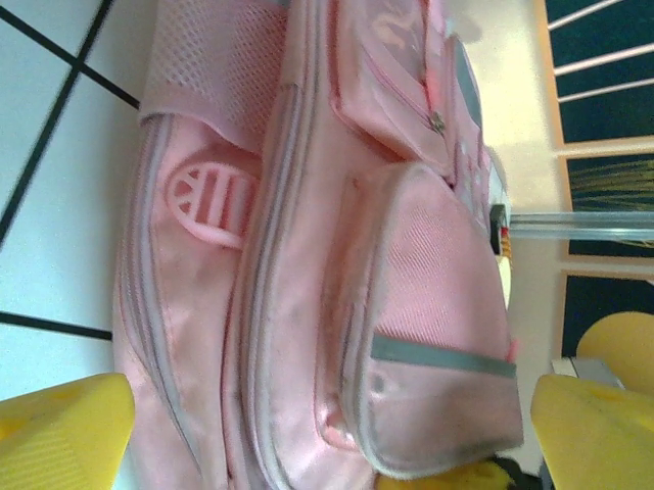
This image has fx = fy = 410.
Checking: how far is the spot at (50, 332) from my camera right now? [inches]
6.2 in
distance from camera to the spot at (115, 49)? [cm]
17.2 cm
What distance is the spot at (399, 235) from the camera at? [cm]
16.7 cm
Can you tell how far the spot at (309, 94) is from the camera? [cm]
16.3 cm
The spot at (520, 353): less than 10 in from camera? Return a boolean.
False
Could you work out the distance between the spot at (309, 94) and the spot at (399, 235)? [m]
0.068 m
